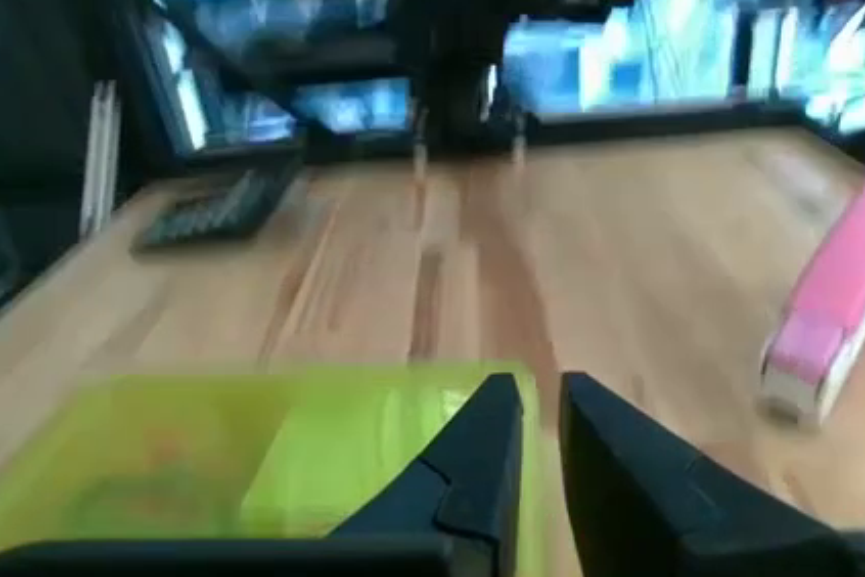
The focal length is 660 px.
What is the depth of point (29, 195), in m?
0.754
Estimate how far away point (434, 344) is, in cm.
41.6
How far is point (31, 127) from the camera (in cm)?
76.7
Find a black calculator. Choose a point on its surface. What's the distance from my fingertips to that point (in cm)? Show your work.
Where the fingertips would meet: at (547, 400), depth ≈ 10.9 cm
Black calculator: at (221, 215), depth ≈ 57.5 cm
Ahead = object depth - fingertip depth = 57.5 - 10.9 = 46.6 cm
Right of the fingertips ≈ -23.7 cm
Down from the fingertips ≈ -8.0 cm
Total distance = √(ahead² + right² + down²) = √(46.6² + (-23.7)² + (-8.0)²) = 52.9 cm
